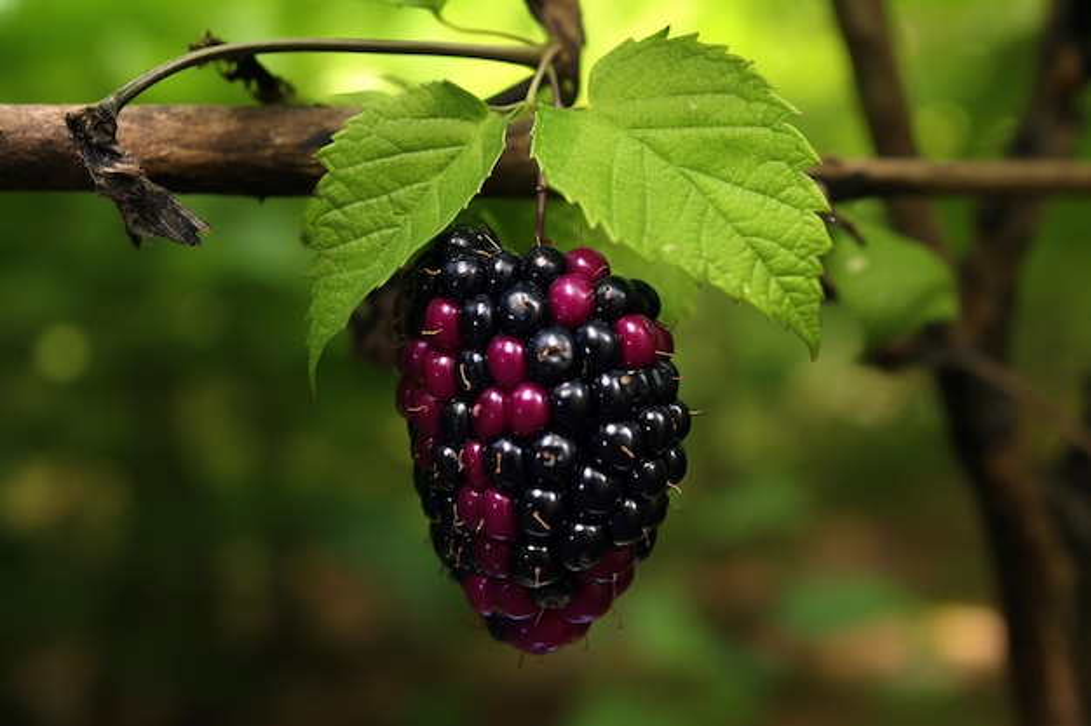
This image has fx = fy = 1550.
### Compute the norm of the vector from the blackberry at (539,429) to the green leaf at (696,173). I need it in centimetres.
2.2 centimetres

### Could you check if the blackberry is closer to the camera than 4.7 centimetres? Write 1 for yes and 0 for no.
0

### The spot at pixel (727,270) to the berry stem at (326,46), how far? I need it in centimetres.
3.8 centimetres

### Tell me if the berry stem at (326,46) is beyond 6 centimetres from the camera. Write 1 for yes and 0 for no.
1

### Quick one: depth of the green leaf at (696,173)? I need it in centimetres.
11.6 centimetres

